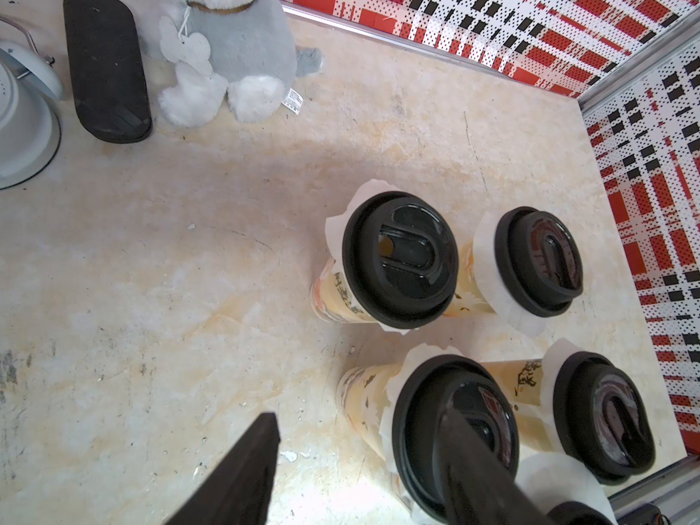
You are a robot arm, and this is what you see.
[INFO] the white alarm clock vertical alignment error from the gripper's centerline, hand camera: up by 0.080 metres
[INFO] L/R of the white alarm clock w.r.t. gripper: left
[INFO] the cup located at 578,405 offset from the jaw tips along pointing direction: 0.088 metres
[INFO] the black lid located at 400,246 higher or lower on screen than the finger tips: higher
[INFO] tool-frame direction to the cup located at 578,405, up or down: down
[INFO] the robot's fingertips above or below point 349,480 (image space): above
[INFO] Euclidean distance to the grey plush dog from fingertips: 0.346 metres
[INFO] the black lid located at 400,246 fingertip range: 0.118 metres
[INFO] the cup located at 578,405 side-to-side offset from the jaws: right by 0.166 metres
